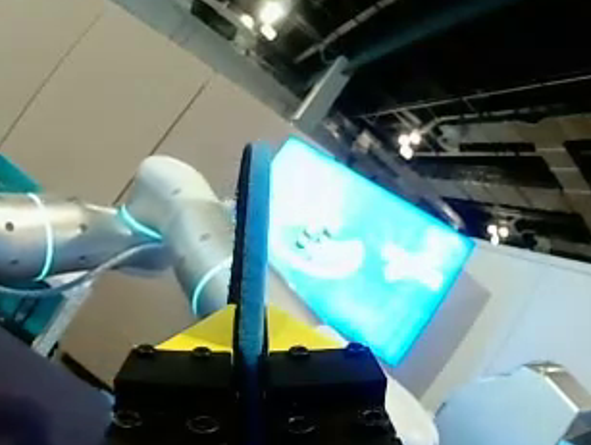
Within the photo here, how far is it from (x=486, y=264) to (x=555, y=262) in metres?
0.615

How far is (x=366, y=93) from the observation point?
8.142 m

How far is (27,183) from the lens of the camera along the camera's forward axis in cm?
161.1

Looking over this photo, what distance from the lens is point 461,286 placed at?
2516mm

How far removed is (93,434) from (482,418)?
77.0 centimetres

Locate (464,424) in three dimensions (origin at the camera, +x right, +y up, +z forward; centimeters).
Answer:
(22.7, -27.6, 46.3)

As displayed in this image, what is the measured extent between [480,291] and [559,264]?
0.630 m

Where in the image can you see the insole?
[245, 237]

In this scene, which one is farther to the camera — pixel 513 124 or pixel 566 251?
pixel 566 251

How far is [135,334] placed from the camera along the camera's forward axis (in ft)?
6.476

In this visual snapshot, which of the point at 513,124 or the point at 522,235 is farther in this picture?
the point at 522,235

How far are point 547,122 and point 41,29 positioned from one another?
6820mm

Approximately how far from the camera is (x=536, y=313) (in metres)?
2.406

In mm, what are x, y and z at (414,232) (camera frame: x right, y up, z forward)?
(512, -53, 1705)

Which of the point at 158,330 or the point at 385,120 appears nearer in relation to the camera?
the point at 158,330

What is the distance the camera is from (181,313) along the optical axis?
201.6 centimetres

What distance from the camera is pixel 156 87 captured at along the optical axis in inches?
76.75

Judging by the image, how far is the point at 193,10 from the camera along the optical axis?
8.131 meters
